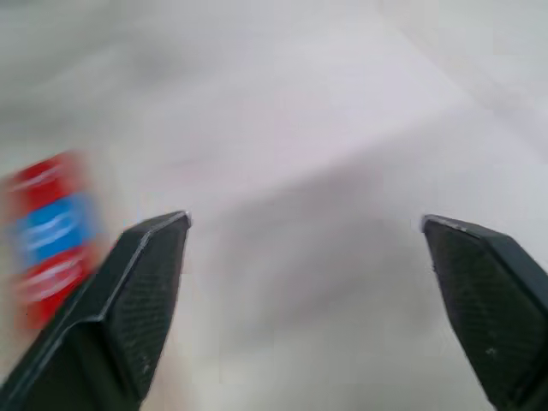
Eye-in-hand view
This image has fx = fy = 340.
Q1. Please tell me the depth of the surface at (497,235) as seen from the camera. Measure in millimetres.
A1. approx. 74 millimetres

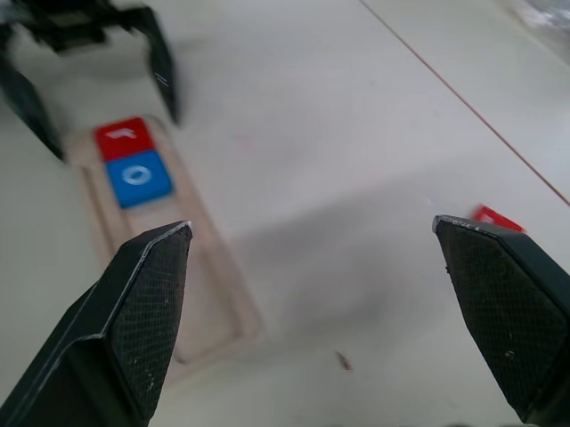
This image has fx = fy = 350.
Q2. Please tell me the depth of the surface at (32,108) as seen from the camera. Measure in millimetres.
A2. approx. 202 millimetres

